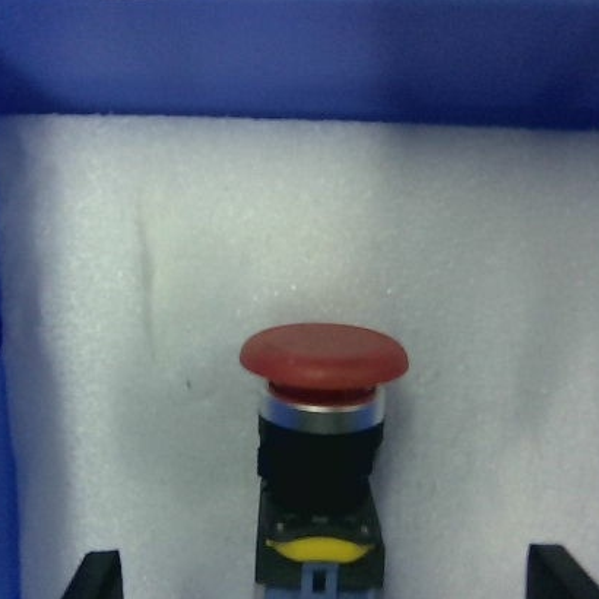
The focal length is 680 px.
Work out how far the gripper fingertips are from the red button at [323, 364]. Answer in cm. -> About 5.3 cm from the red button at [323, 364].
